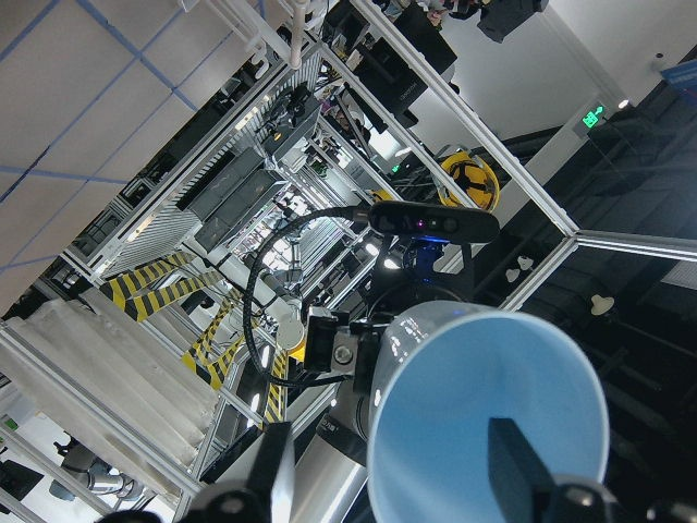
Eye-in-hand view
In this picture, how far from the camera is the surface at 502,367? approx. 20.7 cm
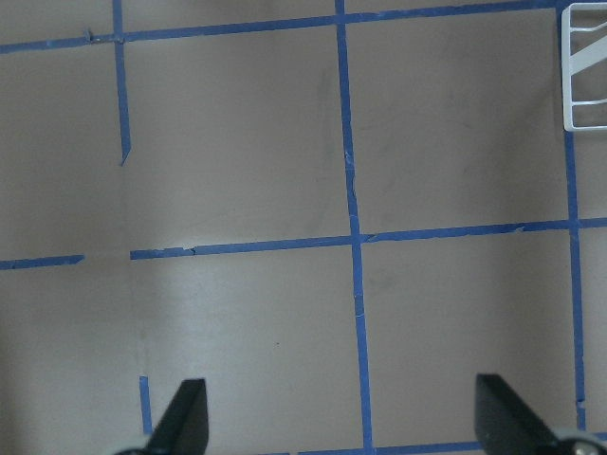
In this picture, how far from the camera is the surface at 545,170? approx. 47.8 cm
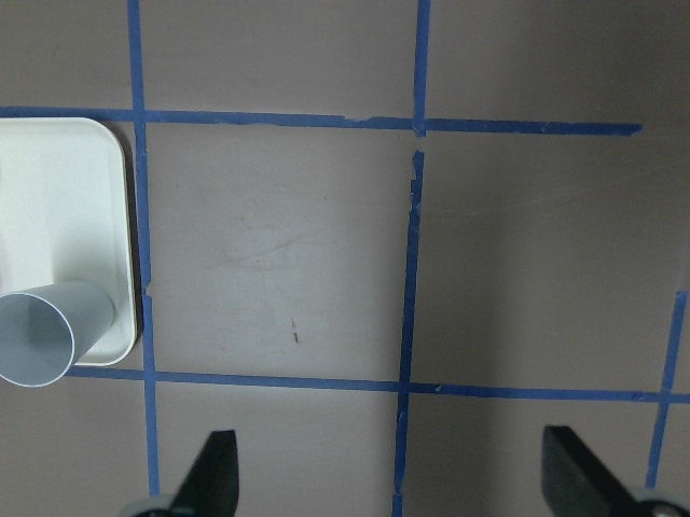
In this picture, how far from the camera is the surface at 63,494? approx. 50.0 cm
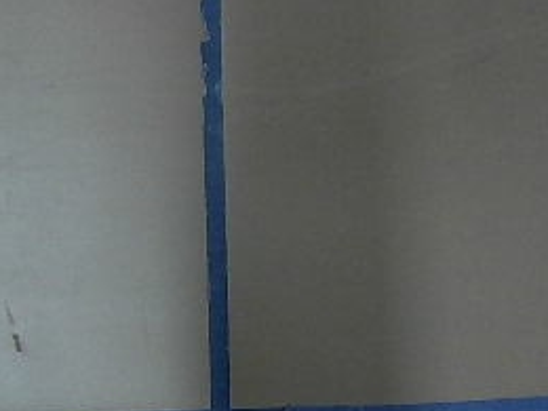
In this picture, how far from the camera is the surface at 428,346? approx. 51.3 cm
